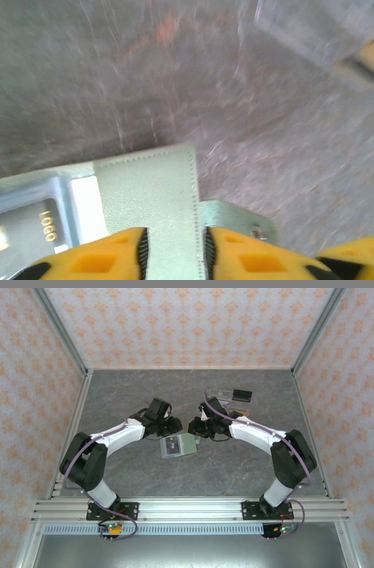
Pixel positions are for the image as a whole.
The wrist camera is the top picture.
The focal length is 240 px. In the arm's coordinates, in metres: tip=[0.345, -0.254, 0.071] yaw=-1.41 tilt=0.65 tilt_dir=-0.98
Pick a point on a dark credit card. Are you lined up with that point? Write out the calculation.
Dark credit card: pixel (15, 229)
Where the gripper would land, going straight down: (123, 196)
Gap right in the picture: about -0.052 m
Gap up in the picture: about -0.003 m
Picture right, in the arm's axes = (cos(yaw), sin(yaw)) = (cos(-1.41), sin(-1.41)) = (0.160, -0.987)
Picture up, in the arm's axes = (-sin(yaw), cos(yaw)) = (0.987, 0.160)
Move = gap right * picture right + gap up * picture up = -0.052 * (0.160, -0.987) + (-0.003) * (0.987, 0.160) = (-0.011, 0.051) m
New position = tip + move = (0.345, -0.254) + (-0.011, 0.051) = (0.334, -0.203) m
Length of the move = sqrt((-0.011)^2 + 0.051^2) = 0.052 m
Lined up (within 0.02 m)? 0.052 >= 0.02, so no
